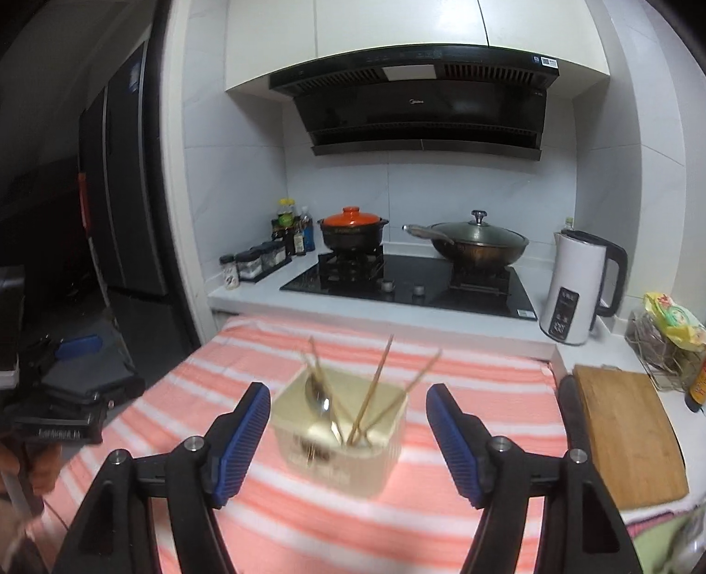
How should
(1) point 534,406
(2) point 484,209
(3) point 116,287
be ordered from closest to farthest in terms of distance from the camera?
(1) point 534,406 → (2) point 484,209 → (3) point 116,287

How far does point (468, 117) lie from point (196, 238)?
98.0cm

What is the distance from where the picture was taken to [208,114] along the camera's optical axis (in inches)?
29.63

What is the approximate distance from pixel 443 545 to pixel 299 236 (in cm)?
117.5

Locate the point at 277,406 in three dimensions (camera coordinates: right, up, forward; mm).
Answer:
(-102, -159, 349)

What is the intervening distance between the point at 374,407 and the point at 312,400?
0.314 feet

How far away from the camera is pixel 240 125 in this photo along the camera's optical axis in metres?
0.916

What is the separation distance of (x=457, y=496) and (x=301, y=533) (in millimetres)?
219

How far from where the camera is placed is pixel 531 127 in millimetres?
704

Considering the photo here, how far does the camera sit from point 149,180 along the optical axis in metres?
0.697

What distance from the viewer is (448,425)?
9.0 cm

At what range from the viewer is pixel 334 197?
1.219 meters

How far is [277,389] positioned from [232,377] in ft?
0.397

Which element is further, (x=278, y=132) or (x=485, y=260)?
(x=278, y=132)

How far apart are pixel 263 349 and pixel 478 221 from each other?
71.7cm

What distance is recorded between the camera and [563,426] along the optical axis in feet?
1.174

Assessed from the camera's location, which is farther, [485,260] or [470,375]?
[485,260]

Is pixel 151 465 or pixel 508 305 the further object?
pixel 508 305

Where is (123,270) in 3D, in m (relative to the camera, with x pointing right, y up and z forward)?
(-1.077, 0.102, 1.018)

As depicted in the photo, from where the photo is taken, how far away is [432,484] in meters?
0.323

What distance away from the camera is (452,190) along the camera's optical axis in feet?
3.393

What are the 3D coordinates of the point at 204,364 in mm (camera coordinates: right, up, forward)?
(-365, -185, 611)

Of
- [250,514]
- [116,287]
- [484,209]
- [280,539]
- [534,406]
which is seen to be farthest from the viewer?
[116,287]
